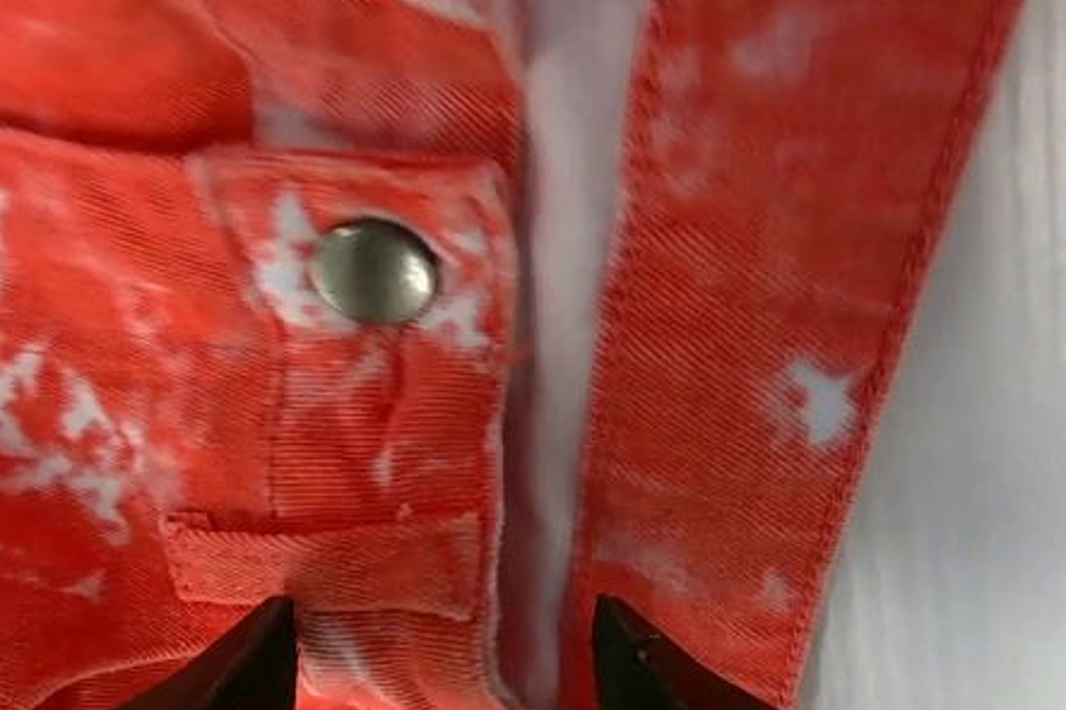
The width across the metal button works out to 16 millimeters.
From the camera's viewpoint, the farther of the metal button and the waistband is the waistband.
